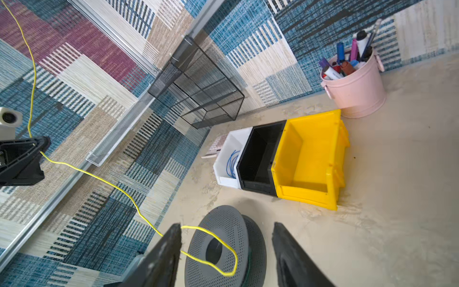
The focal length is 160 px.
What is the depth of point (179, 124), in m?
0.944
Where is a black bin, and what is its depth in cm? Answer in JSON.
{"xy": [259, 152], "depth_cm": 51.4}
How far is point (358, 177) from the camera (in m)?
0.310
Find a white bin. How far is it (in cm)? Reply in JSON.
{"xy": [238, 136], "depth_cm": 59.7}
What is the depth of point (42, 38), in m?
0.627
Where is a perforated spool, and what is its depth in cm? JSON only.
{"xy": [223, 220], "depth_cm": 39.8}
